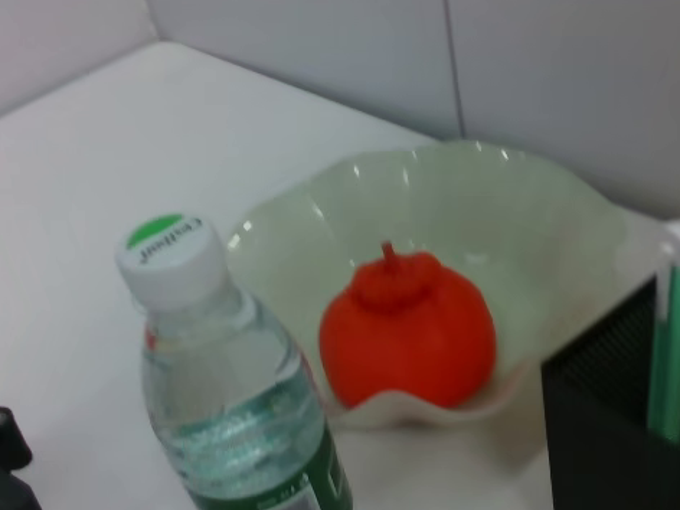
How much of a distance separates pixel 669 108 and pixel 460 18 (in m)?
0.153

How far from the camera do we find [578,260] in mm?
439

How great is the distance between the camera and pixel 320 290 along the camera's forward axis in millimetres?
507

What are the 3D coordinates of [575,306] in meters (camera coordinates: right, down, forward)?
(0.115, 0.025, 0.422)

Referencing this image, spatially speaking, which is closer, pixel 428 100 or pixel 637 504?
pixel 637 504

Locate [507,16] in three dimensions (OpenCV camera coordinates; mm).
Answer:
(101, -143, 528)

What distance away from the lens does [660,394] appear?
325 mm

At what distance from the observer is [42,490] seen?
447mm

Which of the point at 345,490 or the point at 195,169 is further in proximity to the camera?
the point at 195,169

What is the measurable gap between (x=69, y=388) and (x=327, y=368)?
0.557 feet

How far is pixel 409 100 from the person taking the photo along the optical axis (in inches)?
25.48

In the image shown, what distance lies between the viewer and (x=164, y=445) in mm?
312

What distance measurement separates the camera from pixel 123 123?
759 millimetres

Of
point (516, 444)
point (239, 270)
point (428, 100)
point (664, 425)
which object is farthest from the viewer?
point (428, 100)

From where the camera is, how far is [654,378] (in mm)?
325

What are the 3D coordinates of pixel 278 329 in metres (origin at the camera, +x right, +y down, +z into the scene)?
(-0.022, 0.026, 0.308)

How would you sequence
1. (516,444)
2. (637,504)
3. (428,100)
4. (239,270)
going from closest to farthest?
(637,504), (516,444), (239,270), (428,100)

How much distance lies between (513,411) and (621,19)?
8.51 inches

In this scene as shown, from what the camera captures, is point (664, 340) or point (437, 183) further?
point (437, 183)

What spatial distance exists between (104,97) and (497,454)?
21.63 inches

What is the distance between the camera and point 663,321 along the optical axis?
310mm

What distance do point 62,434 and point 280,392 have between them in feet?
0.728

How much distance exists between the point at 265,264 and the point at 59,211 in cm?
24.0
